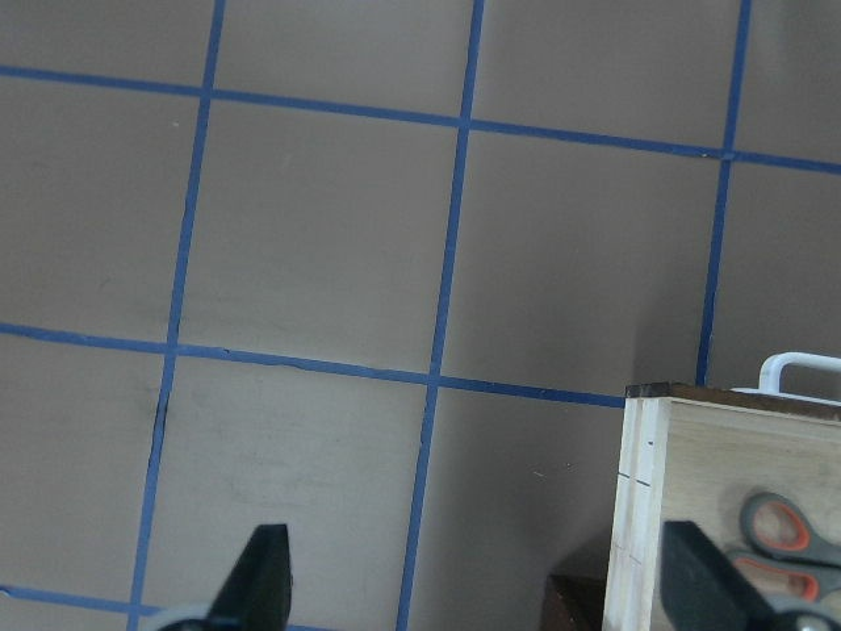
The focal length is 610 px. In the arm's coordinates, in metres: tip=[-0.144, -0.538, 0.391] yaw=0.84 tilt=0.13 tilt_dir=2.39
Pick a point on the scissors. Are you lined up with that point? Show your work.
Scissors: pixel (795, 561)
Where the gripper would land: (437, 390)
Offset right in the picture ≈ 0.248 m
Offset up in the picture ≈ -0.111 m
Picture right, in the arm's axes = (cos(yaw), sin(yaw)) = (cos(0.84), sin(0.84)) = (0.667, 0.745)
Picture up, in the arm's axes = (-sin(yaw), cos(yaw)) = (-0.745, 0.667)
Move = offset right × picture right + offset up × picture up = 0.248 × (0.667, 0.745) + (-0.111) × (-0.745, 0.667) = (0.248, 0.111) m
Goal = tip + move = (-0.144, -0.538) + (0.248, 0.111) = (0.104, -0.427) m
Length of the move = √(0.248² + 0.111²) = 0.272 m
Lined up (within 0.02 m)? 0.272 ≥ 0.02, so no
